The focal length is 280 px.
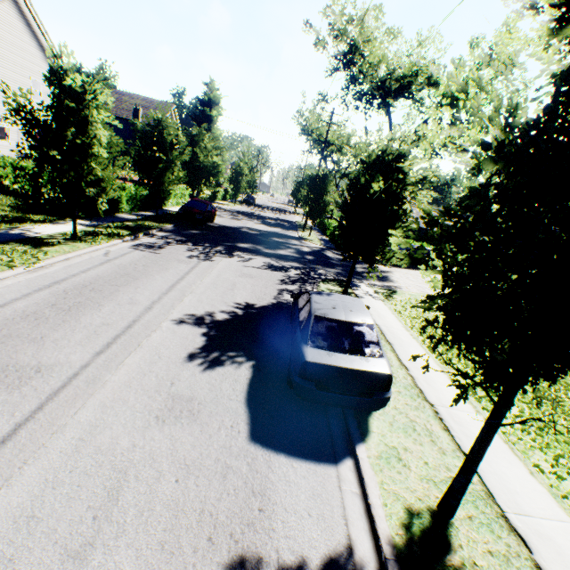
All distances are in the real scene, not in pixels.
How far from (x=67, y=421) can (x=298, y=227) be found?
105 feet

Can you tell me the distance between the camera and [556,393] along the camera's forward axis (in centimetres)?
813

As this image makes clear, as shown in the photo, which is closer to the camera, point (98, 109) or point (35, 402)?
point (35, 402)

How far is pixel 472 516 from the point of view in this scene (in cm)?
404

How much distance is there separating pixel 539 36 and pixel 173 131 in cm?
2814

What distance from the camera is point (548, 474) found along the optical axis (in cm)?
529

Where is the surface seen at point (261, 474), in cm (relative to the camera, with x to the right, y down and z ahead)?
(-33, 267, 402)

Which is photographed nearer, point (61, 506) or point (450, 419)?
point (61, 506)

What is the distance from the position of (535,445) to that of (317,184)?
24.4 m

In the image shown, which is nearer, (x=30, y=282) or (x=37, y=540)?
(x=37, y=540)

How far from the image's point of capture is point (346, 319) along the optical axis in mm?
5910

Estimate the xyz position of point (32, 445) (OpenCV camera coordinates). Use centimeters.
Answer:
(-325, 207, 367)

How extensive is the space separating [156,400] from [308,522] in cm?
296

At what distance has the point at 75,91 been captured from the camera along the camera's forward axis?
9328 millimetres

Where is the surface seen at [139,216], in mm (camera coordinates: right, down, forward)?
(-9404, -4400, 18406)

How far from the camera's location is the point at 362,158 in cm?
1047

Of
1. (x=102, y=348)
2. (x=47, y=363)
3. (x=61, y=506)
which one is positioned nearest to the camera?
(x=61, y=506)

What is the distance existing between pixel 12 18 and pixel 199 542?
32.7m

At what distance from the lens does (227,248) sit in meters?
16.4

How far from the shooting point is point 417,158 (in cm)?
965

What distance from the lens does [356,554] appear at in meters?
3.37

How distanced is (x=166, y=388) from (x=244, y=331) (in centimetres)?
286

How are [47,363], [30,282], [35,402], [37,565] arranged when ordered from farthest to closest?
[30,282], [47,363], [35,402], [37,565]
